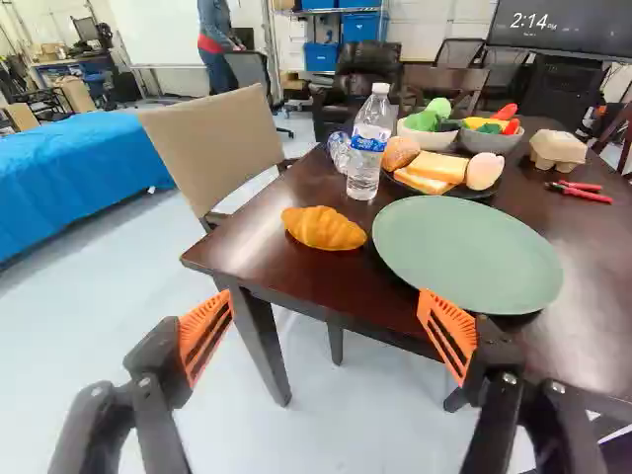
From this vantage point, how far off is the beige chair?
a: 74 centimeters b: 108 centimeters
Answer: a
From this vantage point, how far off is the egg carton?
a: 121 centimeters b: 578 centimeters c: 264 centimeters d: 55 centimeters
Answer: d
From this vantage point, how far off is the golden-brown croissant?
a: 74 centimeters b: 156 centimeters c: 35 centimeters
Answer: c
